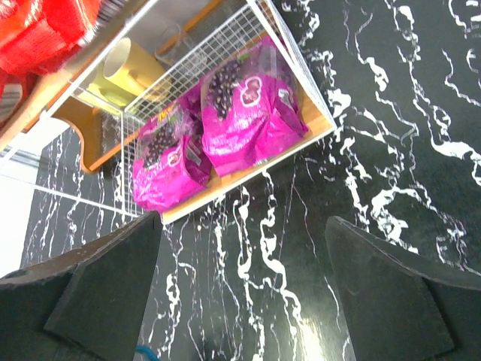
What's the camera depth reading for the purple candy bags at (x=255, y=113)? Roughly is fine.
34 centimeters
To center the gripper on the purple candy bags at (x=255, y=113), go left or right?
Right
